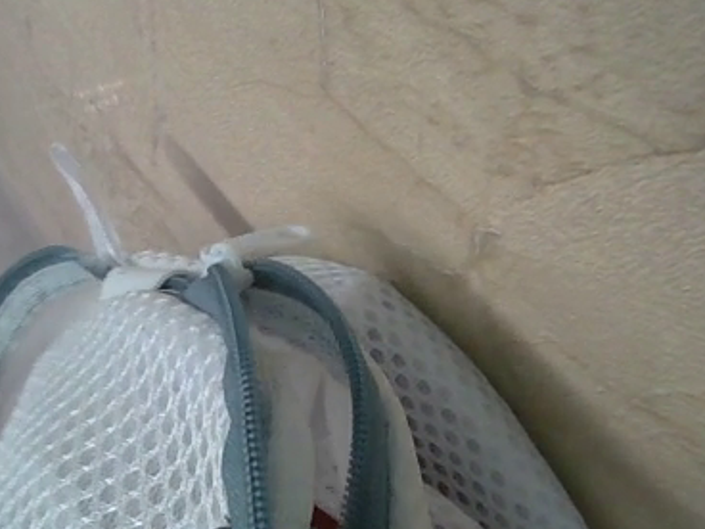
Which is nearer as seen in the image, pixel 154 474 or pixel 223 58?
pixel 154 474

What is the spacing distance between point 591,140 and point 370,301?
4.7 centimetres

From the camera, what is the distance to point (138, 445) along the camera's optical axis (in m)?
0.113

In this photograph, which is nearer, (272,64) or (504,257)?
(504,257)

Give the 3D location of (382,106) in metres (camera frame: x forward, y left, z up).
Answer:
(0.143, -0.005, 0.029)

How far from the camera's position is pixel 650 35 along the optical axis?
0.335ft

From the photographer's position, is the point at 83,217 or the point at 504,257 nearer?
the point at 504,257

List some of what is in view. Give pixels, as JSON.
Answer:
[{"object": "bra", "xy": [324, 520]}]

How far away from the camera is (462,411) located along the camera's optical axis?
0.132 m

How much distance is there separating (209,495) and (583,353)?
0.067 m

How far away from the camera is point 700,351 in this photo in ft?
0.373

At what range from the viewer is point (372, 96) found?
14.5 centimetres

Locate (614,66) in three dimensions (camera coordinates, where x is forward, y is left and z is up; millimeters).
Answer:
(107, -35, 27)

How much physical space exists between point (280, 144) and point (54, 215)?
194 mm

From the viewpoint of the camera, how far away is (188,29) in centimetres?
18.3

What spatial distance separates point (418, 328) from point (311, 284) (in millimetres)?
23

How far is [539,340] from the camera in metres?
0.136

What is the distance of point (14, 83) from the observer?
298mm
